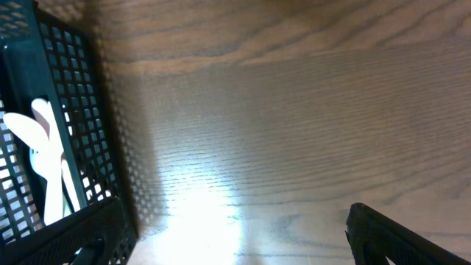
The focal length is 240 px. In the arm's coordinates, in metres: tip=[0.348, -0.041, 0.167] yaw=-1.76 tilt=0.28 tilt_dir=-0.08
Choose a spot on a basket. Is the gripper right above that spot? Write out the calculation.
Basket: at (48, 72)
Spot straight below the gripper: (239, 138)
Error right in the image ≈ -0.147 m
Error up in the image ≈ 0.066 m
Image right, in the arm's axes = (cos(yaw), sin(yaw)) = (cos(-1.76), sin(-1.76)) = (-0.188, -0.982)
Image up, in the arm's axes = (-sin(yaw), cos(yaw)) = (0.982, -0.188)
Move = error right × image right + error up × image up = -0.147 × (-0.188, -0.982) + 0.066 × (0.982, -0.188) = (0.092, 0.132) m
New position = tip + move = (0.348, -0.041) + (0.092, 0.132) = (0.440, 0.091) m
Length of the move = √(0.092² + 0.132²) = 0.161 m
Lined up (within 0.02 m)? 0.161 ≥ 0.02, so no
